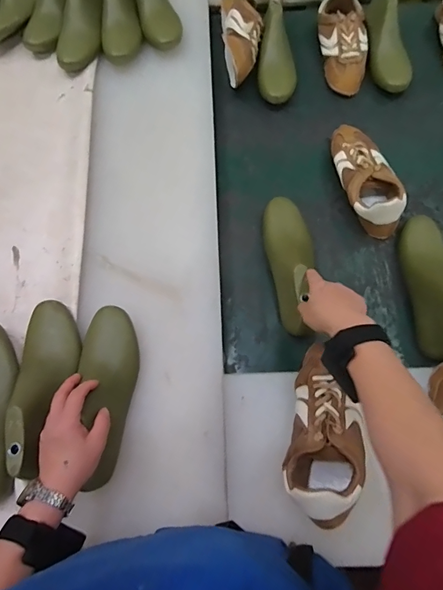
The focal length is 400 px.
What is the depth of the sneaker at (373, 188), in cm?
72.2
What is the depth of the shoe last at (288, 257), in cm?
64.8
